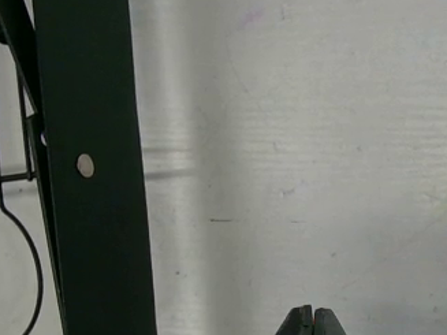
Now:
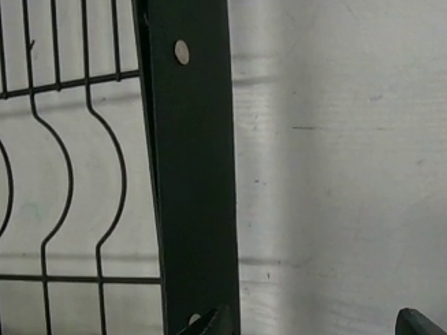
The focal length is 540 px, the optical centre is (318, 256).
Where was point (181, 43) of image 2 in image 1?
[84, 156]
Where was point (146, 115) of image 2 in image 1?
[50, 232]
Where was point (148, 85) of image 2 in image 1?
[50, 203]
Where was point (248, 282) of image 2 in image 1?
out of view
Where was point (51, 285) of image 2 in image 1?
out of view
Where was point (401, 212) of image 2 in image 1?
[319, 303]
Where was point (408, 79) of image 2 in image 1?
[318, 174]
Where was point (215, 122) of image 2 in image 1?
[127, 225]
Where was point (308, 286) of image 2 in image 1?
out of view
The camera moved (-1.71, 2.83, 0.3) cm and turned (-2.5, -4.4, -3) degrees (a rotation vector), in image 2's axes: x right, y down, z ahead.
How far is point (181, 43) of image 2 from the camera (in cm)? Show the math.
Same point in image 1: (84, 156)
Lens distortion: small
Without the rotation = (84, 156) rotated by (2.5, 4.4, 3) degrees = (136, 124)
Disparity in y = 124 - 43 = 81 px
Pixels from centre = 124 - 256 = -132 px
Depth = (focal length * move down - pixels from centre * move ahead) / disparity = (540 * 2.83 - (-132) * 0.3) / 81 = (1528.2 - (-39.6)) / 81 = 1567.8 / 81 = 19.4 cm
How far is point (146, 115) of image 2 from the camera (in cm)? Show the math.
Same point in image 1: (50, 232)
Lens distortion: small
Without the rotation = (50, 232) rotated by (2.5, 4.4, 3) degrees = (101, 197)
Disparity in y = 197 - 115 = 82 px
Pixels from centre = 197 - 256 = -59 px
Depth = (focal length * move down - pixels from centre * move ahead) / disparity = (540 * 2.83 - (-59) * 0.3) / 82 = (1528.2 - (-17.7)) / 82 = 1545.9 / 82 = 18.9 cm
